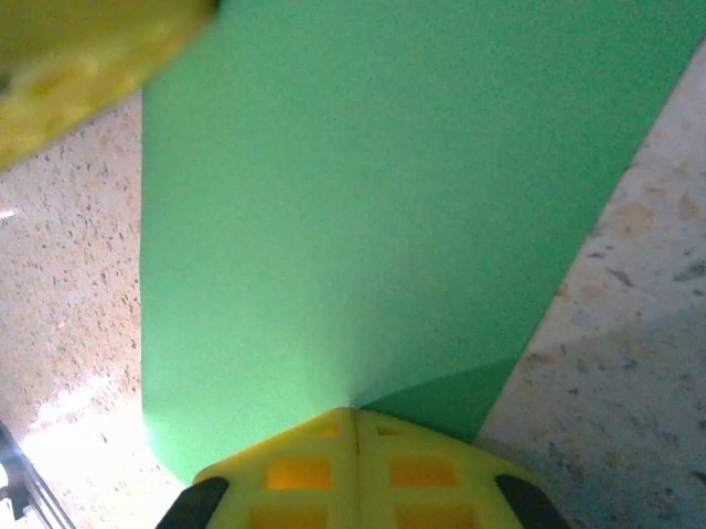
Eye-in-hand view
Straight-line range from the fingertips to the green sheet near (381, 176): 2.2in.
